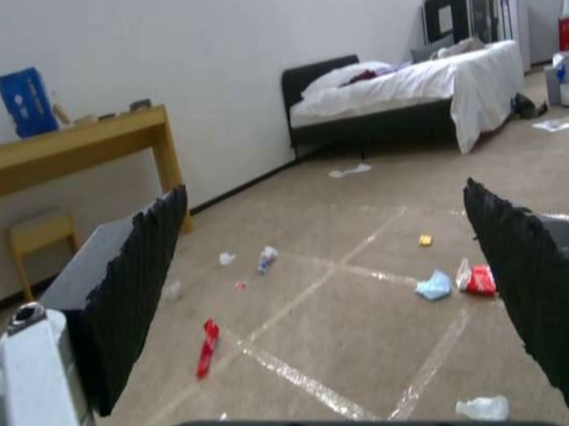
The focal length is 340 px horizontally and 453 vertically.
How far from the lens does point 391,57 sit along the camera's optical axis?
517.0 centimetres

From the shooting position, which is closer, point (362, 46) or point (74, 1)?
point (74, 1)

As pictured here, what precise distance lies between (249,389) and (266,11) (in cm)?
336.5

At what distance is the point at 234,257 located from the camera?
2.002m

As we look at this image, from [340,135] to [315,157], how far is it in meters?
0.644

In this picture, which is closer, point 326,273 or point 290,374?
point 290,374

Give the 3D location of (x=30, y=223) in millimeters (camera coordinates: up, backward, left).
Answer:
(-50, -2291, 1650)

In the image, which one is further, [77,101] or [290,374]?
[77,101]

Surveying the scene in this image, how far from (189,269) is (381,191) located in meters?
1.295

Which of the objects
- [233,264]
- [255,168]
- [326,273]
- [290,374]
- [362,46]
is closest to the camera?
[290,374]

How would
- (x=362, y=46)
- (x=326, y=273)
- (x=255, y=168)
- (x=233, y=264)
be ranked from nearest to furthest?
(x=326, y=273) < (x=233, y=264) < (x=255, y=168) < (x=362, y=46)

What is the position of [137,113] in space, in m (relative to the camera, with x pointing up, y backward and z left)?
(0.553, -2.545, 1.080)

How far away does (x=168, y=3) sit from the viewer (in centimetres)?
304.0

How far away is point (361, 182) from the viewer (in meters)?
2.594

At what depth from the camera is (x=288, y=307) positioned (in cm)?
137.8

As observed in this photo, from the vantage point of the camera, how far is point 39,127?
7.158ft

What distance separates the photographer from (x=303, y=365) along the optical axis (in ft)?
3.480

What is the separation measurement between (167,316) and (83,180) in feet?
5.123

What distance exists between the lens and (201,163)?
325.4cm

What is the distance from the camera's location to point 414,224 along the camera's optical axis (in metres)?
1.690

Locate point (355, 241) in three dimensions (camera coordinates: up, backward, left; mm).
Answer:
(-106, -1727, -364)

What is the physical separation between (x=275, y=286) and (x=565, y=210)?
1.268m

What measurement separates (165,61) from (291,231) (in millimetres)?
1789
